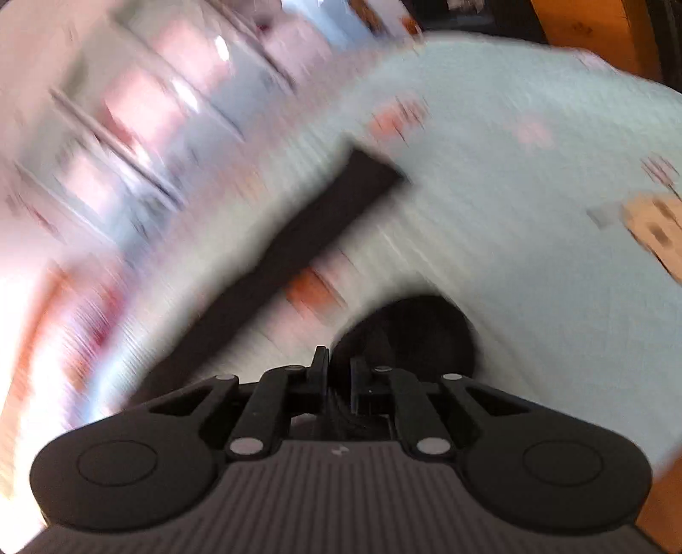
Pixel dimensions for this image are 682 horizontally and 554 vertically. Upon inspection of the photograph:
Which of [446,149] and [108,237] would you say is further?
[108,237]

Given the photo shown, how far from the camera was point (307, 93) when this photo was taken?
1.007m

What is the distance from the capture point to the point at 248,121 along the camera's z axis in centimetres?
203.9

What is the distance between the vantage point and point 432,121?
40.9 centimetres

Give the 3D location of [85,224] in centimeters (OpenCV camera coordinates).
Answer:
(-214.4, -46.2, 196.5)

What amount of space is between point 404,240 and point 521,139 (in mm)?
179

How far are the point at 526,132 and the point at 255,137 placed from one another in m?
1.055

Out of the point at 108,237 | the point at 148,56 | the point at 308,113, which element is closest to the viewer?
the point at 308,113

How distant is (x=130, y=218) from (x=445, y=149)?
2578 millimetres

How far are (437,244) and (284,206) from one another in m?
0.341

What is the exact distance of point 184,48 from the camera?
5.099ft

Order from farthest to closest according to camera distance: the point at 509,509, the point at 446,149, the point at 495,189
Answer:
the point at 446,149 > the point at 495,189 > the point at 509,509

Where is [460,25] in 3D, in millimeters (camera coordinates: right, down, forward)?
(463, -995, 874)

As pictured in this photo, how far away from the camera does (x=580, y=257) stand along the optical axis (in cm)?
18.9

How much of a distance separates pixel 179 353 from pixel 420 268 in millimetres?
416

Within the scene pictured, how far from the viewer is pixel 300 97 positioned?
40.98 inches

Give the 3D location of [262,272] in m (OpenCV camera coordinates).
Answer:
(-0.118, -0.011, 0.459)

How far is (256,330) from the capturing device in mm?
400

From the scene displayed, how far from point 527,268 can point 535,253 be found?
1.5 cm

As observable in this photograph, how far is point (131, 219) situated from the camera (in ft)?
6.999

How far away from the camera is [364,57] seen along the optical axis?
855 mm

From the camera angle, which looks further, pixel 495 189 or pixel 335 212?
pixel 335 212

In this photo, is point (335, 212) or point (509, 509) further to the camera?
point (335, 212)
